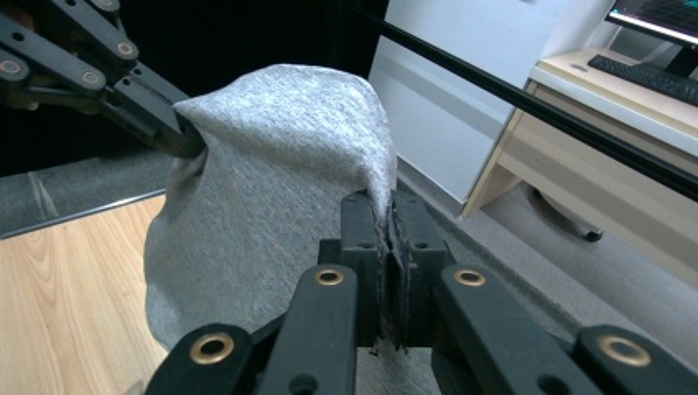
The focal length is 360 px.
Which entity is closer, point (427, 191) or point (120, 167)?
point (120, 167)

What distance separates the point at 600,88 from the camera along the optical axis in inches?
43.35

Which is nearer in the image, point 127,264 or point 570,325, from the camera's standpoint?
point 127,264

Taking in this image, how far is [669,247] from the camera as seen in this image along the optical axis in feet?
3.647

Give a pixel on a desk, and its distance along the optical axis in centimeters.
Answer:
(596, 173), 120.2 centimeters

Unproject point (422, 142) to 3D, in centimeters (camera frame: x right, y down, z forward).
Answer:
(34.6, -25.6, 167.3)

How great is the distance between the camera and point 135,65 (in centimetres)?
16.0

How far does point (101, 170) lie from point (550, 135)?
173.6 cm

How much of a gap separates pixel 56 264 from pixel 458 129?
4.564ft

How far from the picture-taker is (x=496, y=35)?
4.074 feet

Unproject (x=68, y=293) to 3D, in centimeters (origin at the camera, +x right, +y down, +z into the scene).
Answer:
(-35.1, 12.1, 44.5)

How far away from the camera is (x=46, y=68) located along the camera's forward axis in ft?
0.435

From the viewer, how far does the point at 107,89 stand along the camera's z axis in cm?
14.8

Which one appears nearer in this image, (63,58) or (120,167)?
(63,58)

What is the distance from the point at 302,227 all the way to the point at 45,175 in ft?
5.499

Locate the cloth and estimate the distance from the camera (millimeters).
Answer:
(272,180), 130 millimeters

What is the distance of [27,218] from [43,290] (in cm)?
99.8

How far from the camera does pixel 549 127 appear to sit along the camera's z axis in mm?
1270

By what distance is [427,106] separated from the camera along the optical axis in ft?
5.188
